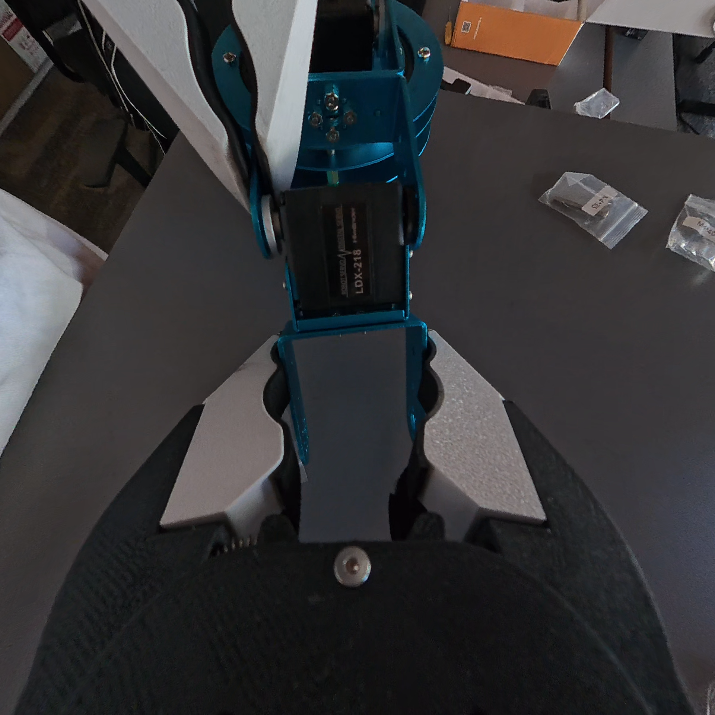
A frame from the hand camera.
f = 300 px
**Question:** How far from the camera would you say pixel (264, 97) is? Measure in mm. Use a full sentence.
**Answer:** Measured from the camera, pixel (264, 97) is 86 millimeters away.

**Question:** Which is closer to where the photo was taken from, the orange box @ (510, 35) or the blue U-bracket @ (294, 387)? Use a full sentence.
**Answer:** Depth-wise, of the orange box @ (510, 35) and the blue U-bracket @ (294, 387), the nearer is the blue U-bracket.

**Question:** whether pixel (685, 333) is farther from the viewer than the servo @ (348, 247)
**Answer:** yes

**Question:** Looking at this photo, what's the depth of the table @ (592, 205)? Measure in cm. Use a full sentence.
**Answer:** The table @ (592, 205) lies at roughly 22 centimeters from the camera.

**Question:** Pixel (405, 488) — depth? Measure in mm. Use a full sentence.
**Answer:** From the viewpoint of this photo, pixel (405, 488) is 167 millimeters away.

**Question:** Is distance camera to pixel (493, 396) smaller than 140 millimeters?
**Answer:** yes

